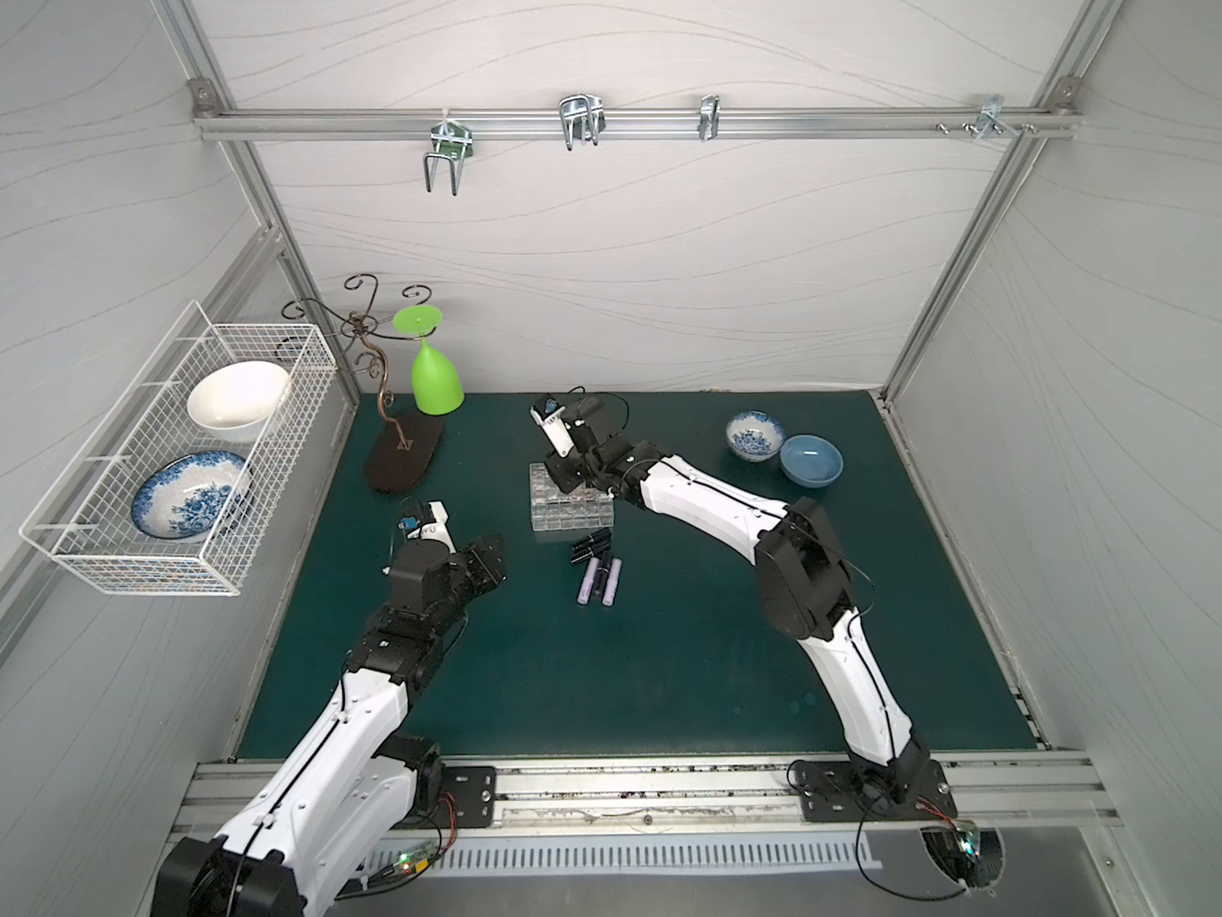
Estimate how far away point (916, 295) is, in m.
1.102
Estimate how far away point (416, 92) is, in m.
0.816
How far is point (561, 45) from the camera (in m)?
0.776
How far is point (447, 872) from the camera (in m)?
0.708
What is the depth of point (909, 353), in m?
1.174
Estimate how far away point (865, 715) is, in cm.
62.9
